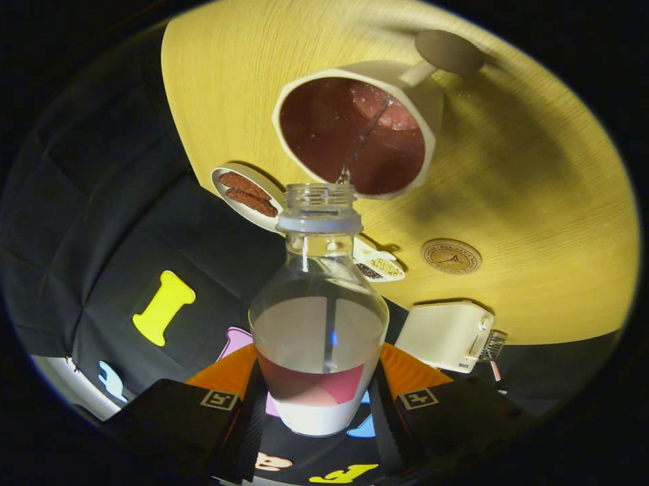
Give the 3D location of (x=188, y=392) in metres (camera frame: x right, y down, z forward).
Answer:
(-0.057, 0.071, 0.057)

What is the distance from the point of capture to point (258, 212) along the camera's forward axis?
1.602 ft

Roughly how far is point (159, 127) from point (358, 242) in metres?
0.84

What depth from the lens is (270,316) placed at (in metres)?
0.08

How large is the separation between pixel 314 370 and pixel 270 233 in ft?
2.20

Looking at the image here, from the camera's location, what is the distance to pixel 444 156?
0.17 meters

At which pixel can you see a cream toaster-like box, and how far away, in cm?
(448,335), 32.0 cm

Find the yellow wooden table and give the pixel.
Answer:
(545,202)

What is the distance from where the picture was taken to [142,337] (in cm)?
52.1

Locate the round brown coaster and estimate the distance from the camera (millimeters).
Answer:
[451, 256], 306 millimeters

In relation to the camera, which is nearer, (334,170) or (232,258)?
(334,170)

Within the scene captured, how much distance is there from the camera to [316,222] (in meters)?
0.08

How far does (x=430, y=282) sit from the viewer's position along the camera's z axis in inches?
17.45

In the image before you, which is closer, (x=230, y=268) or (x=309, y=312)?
(x=309, y=312)

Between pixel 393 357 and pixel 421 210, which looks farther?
pixel 421 210

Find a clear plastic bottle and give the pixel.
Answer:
(319, 317)

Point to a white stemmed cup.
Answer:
(424, 101)

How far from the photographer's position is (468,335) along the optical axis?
11.94 inches

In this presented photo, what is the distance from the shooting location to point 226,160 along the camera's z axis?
382mm

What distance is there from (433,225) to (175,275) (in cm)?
75.7

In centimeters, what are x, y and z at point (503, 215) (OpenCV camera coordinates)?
(19.8, -3.7, 18.3)

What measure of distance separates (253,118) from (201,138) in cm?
17.5
